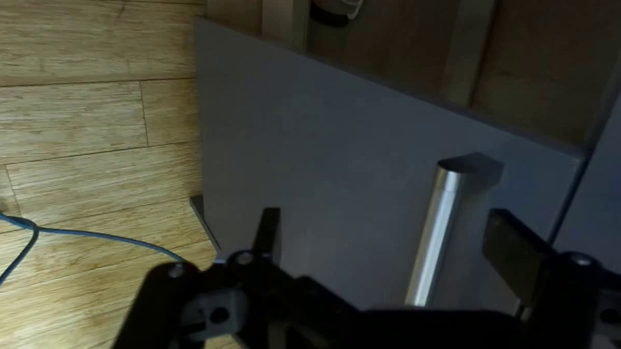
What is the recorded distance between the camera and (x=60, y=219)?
2.512 feet

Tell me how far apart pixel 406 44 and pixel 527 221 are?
0.694m

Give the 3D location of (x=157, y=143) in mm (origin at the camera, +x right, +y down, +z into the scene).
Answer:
(-322, -66, 801)

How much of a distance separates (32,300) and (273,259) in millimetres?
925

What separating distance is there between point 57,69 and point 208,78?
27.8 centimetres

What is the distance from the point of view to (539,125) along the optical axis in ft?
2.482

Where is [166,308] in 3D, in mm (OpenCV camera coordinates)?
(-35, 32, 91)

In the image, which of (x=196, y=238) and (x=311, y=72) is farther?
(x=196, y=238)

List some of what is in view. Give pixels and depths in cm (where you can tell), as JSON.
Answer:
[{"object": "wooden floor", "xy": [79, 115], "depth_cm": 70.4}, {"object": "thin blue cable", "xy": [106, 236]}, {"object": "silver bar handle", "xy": [433, 244], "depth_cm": 20.1}]

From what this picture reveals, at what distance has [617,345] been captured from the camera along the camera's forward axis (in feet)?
0.376

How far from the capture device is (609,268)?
0.160 meters

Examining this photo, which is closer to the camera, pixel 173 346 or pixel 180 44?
pixel 173 346

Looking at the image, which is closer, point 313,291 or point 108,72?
point 313,291

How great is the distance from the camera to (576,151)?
16.9 cm

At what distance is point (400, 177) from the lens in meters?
0.259

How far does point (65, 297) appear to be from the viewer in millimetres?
842

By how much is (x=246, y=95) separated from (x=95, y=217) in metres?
0.525

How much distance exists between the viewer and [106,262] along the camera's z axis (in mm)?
855
